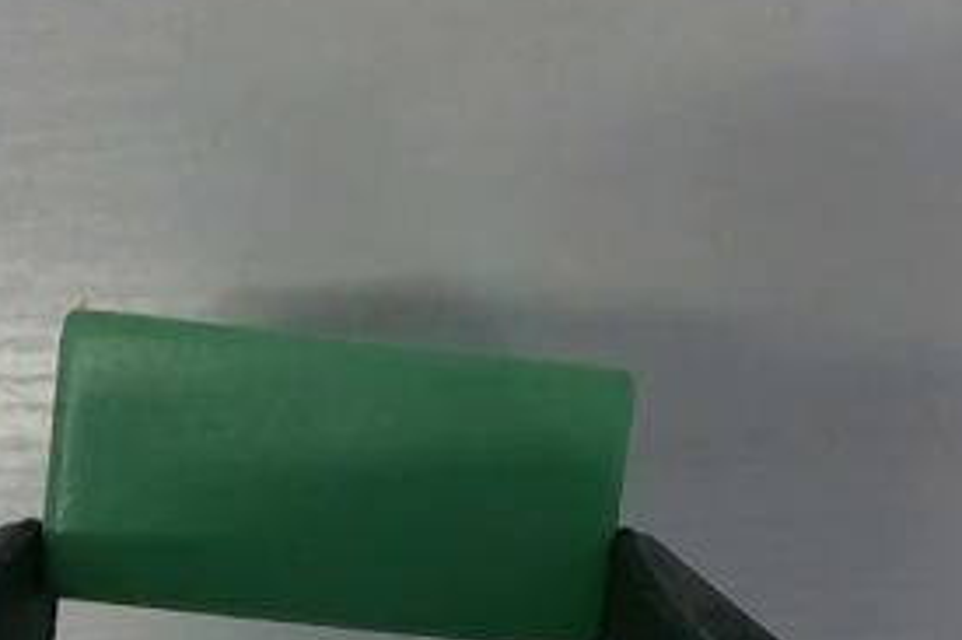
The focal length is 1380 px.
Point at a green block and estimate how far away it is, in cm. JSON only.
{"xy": [243, 470], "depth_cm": 14.5}
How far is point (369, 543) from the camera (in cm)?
14.5
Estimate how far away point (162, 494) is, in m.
0.14
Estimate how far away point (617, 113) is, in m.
0.21
